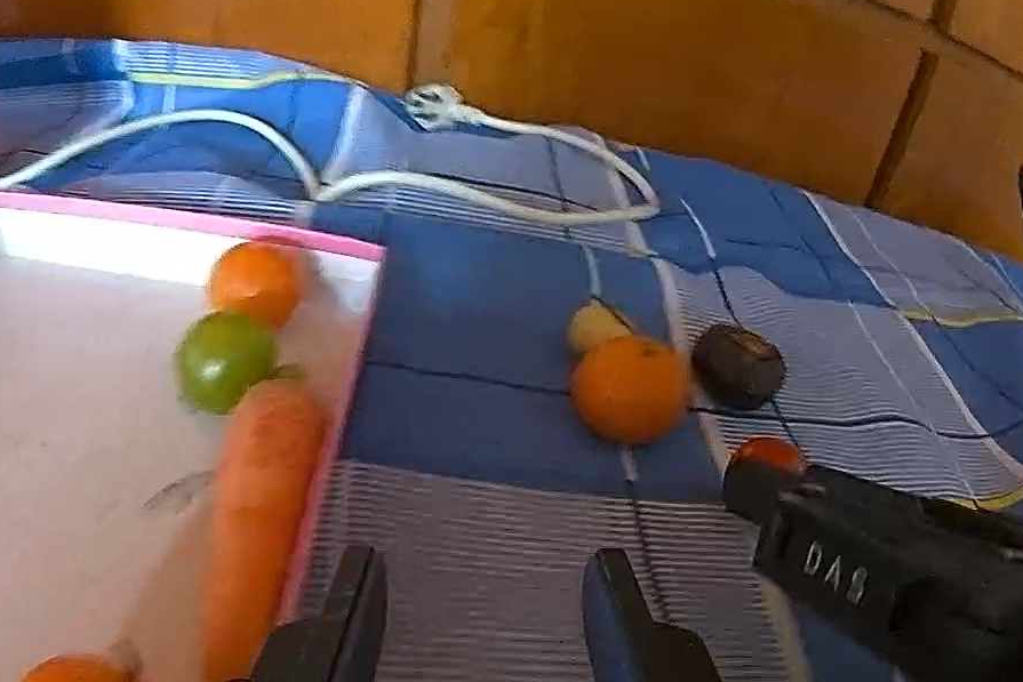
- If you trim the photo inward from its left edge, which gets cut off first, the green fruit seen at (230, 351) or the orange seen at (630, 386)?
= the green fruit
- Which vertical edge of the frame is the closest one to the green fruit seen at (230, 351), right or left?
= left
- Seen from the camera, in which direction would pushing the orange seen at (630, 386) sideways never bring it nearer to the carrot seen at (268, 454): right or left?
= right
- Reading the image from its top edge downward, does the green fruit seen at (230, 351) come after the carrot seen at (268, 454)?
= no
